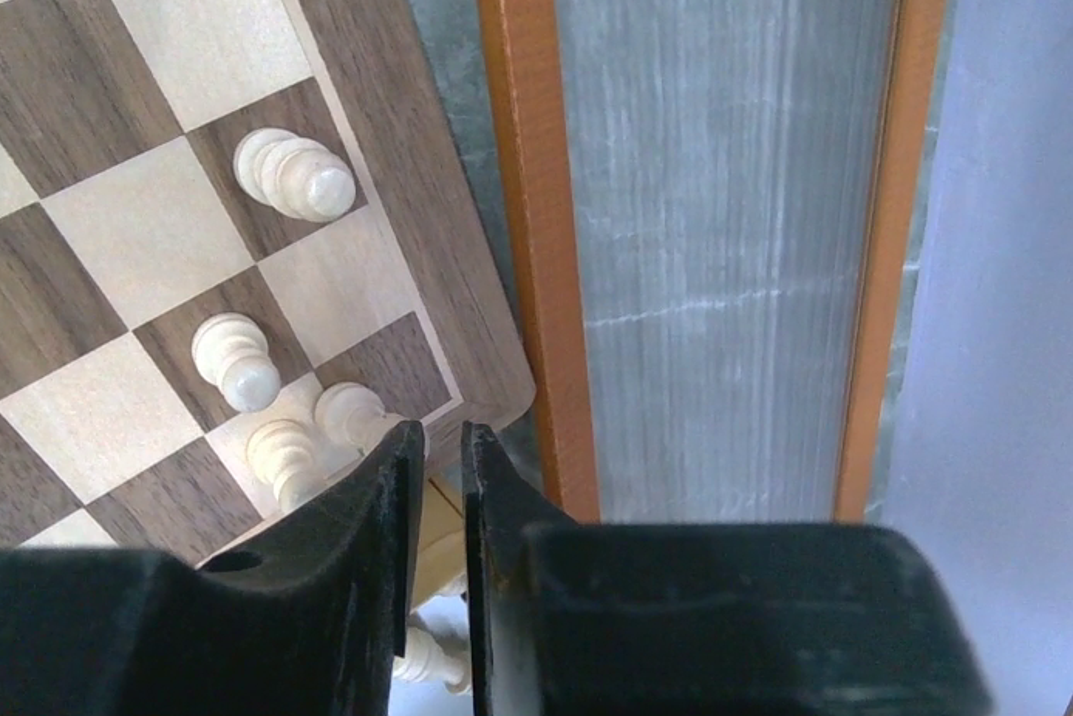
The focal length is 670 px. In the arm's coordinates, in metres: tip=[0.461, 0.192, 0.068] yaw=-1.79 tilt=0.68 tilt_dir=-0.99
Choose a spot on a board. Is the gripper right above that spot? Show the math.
Board: pixel (33, 228)
Where the gripper would land: (379, 377)
Error right in the picture ~ -0.069 m
Error up in the picture ~ 0.048 m
Picture right, in the arm's axes = (cos(yaw), sin(yaw)) = (cos(-1.79), sin(-1.79)) = (-0.217, -0.976)
Picture up, in the arm's axes = (-sin(yaw), cos(yaw)) = (0.976, -0.217)
Move = error right * picture right + error up * picture up = -0.069 * (-0.217, -0.976) + 0.048 * (0.976, -0.217) = (0.062, 0.057) m
New position = tip + move = (0.461, 0.192) + (0.062, 0.057) = (0.523, 0.249) m
Length of the move = sqrt(0.062**2 + 0.057**2) = 0.084 m
Lined up (within 0.02 m)? 0.084 >= 0.02, so no
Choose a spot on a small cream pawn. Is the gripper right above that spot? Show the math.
Small cream pawn: pixel (229, 344)
Where the gripper would land: (379, 377)
Error right in the picture ~ -0.038 m
Error up in the picture ~ 0.022 m
Picture right, in the arm's axes = (cos(yaw), sin(yaw)) = (cos(-1.79), sin(-1.79)) = (-0.217, -0.976)
Picture up, in the arm's axes = (-sin(yaw), cos(yaw)) = (0.976, -0.217)
Move = error right * picture right + error up * picture up = -0.038 * (-0.217, -0.976) + 0.022 * (0.976, -0.217) = (0.030, 0.032) m
New position = tip + move = (0.461, 0.192) + (0.030, 0.032) = (0.491, 0.224) m
Length of the move = sqrt(0.030**2 + 0.032**2) = 0.044 m
Lined up (within 0.02 m)? 0.044 >= 0.02, so no
